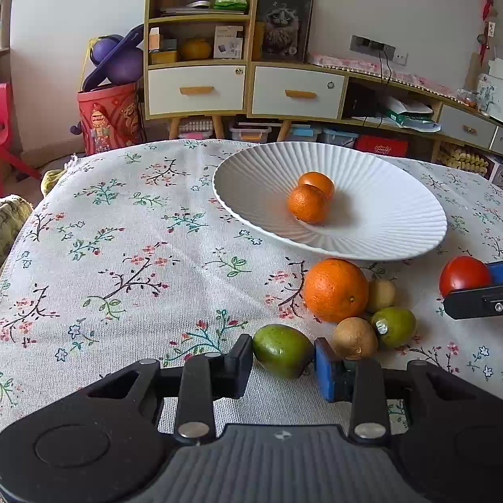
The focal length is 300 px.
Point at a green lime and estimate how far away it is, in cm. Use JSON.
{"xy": [281, 348], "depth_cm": 14.2}
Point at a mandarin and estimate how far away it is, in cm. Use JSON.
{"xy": [337, 290], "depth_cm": 17.2}
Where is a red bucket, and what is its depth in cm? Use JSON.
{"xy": [110, 120], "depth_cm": 87.5}
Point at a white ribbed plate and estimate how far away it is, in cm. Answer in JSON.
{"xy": [384, 216], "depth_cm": 27.2}
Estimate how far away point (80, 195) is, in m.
0.250
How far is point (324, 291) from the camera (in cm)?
17.3
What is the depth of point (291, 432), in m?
0.060
